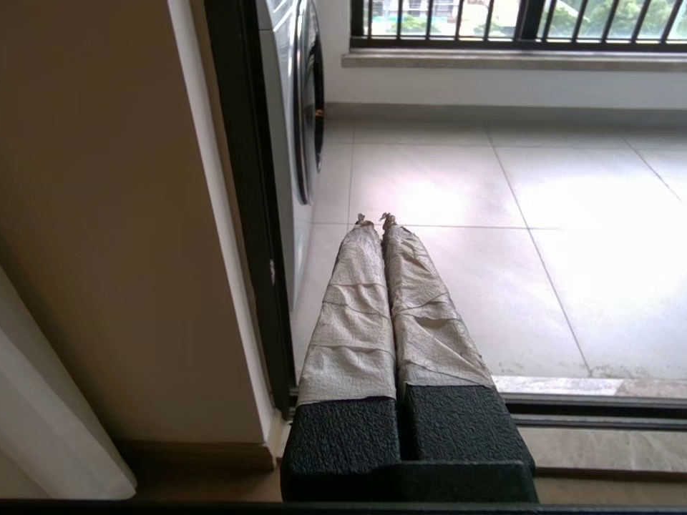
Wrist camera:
Guess how far the point at <610, 105> is from the lens. Roughly is fine.
=> 2.1m
The point at <492, 207> or the point at <457, 109>, which one's closer?
=> the point at <492, 207>
In three-dimensional space, how far apart are the point at <670, 375> and the point at <610, 105>? Roughly is fine.
=> 1.5m
Tell me the distance from the camera to the point at <670, 375>. Roughly is fine.
=> 1.1m
Of the point at <562, 340> and the point at <625, 212>, which one is farther from the camera?
=> the point at <625, 212>
Along the viewing direction, how far away is the point at <610, 260>? Roughly is fine.
=> 1.4m
Give the 3D distance separating the point at <492, 207> and the point at <625, 212>. Roughly is fine.
=> 0.5m
